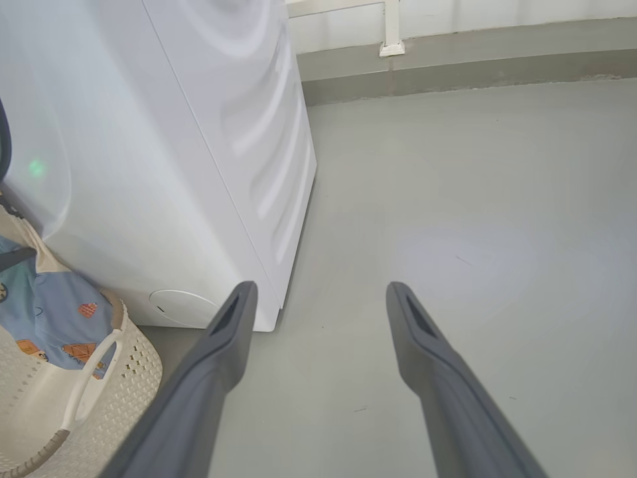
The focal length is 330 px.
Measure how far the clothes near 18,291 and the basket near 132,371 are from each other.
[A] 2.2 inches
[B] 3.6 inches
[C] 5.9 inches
C
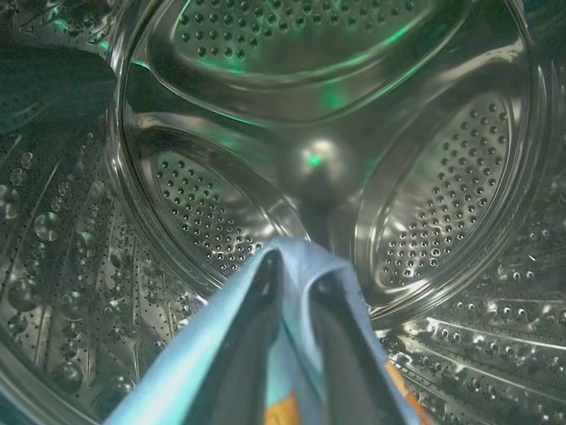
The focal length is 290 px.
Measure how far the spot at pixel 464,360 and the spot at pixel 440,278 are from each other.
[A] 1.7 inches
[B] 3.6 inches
B
